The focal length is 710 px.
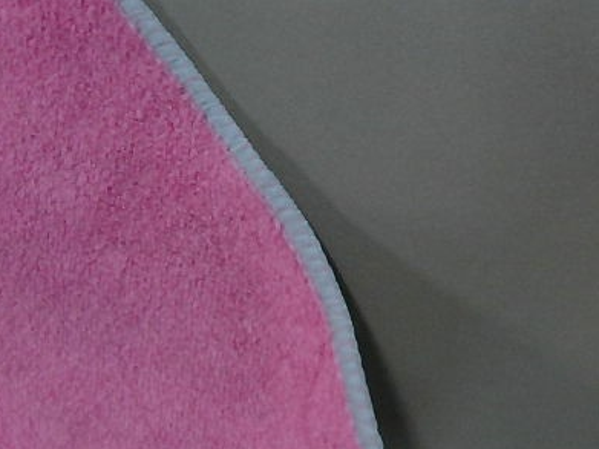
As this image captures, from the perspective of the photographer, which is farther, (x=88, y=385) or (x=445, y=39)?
(x=88, y=385)

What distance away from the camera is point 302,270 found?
0.188m

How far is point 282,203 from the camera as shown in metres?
0.192

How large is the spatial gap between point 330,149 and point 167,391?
81 millimetres

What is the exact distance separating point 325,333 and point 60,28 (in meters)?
0.116

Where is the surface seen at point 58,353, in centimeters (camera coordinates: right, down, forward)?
(-7.0, 3.7, 21.3)

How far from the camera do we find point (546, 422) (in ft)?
0.602

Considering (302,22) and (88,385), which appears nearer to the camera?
(302,22)

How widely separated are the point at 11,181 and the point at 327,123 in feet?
0.315

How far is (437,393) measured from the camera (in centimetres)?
19.2

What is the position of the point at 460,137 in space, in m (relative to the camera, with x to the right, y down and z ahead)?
(0.042, -0.023, 0.180)

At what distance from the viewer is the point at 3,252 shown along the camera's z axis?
8.46 inches

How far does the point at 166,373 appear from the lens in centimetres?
20.2

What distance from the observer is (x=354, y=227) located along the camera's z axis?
0.193m

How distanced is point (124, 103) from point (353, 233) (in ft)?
0.242

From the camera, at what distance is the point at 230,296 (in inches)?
7.64

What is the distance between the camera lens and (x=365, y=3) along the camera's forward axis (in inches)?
7.21

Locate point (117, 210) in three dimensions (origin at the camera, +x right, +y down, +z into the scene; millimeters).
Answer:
(-51, -4, 202)

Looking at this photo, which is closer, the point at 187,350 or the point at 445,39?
the point at 445,39

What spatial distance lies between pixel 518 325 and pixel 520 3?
0.082m
